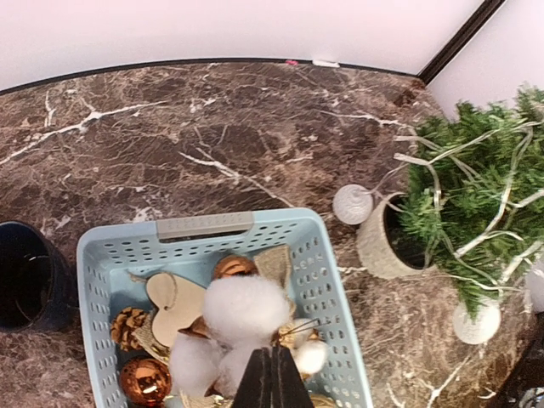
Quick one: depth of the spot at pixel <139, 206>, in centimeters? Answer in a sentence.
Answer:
The camera sees the spot at pixel <139, 206> at a depth of 30.0 cm.
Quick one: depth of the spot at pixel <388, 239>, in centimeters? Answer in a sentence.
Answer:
The camera sees the spot at pixel <388, 239> at a depth of 29.9 cm.
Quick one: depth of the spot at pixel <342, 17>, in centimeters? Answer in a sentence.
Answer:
The camera sees the spot at pixel <342, 17> at a depth of 45.6 cm.
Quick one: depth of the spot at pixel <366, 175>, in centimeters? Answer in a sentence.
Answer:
The camera sees the spot at pixel <366, 175> at a depth of 42.3 cm.
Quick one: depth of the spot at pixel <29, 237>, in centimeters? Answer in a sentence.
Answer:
The camera sees the spot at pixel <29, 237> at a depth of 19.3 cm.
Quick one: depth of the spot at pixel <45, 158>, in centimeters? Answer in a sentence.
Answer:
The camera sees the spot at pixel <45, 158> at a depth of 28.2 cm.
